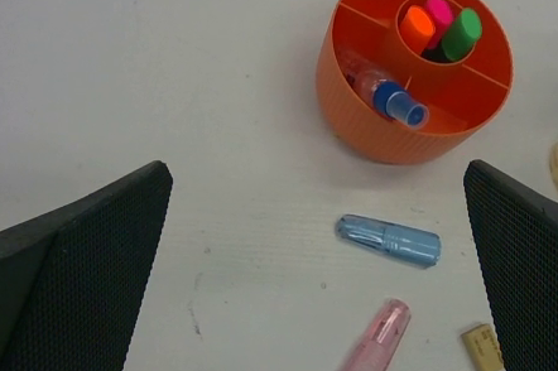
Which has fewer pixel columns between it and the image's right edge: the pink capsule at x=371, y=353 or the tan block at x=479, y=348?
the tan block
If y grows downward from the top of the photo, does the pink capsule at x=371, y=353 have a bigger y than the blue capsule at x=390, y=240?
yes
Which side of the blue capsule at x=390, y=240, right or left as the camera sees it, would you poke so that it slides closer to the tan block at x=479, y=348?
left
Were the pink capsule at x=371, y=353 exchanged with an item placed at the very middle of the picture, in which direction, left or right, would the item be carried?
right
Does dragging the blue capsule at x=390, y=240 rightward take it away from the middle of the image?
yes
